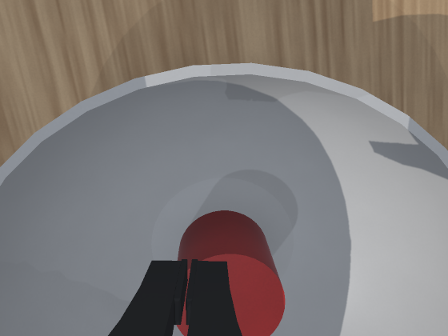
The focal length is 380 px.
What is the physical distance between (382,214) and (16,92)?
174 mm

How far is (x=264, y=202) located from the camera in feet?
0.633

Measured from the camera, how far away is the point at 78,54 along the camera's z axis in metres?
0.174

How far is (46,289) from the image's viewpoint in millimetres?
162

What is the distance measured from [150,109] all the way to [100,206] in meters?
0.060

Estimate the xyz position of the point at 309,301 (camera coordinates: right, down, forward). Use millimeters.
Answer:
(45, 70, 201)

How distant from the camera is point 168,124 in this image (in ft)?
0.510

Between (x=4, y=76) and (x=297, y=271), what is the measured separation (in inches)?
6.74

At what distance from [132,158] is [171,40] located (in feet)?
0.185

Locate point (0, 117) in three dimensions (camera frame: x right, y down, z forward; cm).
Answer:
(-10.5, -2.4, 18.0)

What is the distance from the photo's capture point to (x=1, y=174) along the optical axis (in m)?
0.108

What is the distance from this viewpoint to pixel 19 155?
0.351ft

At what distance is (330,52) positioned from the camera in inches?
7.05

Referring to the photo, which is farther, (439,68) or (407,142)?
(439,68)

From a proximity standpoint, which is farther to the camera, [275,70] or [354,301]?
[354,301]

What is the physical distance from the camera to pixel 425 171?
5.09 inches

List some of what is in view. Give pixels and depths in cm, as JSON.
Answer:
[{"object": "cylinder", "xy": [244, 271], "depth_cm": 15.2}, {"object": "bowl", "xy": [255, 154], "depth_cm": 18.1}]
